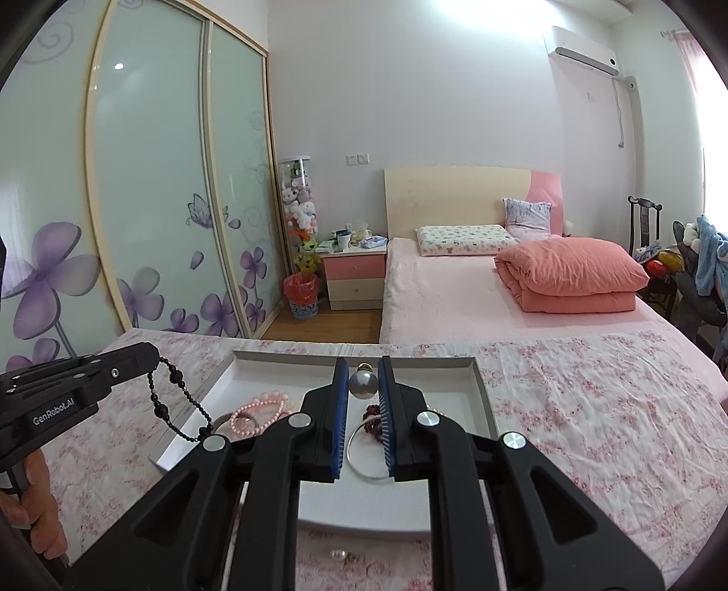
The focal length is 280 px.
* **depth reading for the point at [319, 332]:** 6 feet
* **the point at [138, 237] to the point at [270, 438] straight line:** 4 feet
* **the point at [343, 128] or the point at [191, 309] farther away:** The point at [343, 128]
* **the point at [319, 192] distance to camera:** 7 feet
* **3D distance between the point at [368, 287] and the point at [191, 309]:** 4 feet
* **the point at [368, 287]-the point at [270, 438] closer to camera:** The point at [270, 438]
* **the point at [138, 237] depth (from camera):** 3 feet
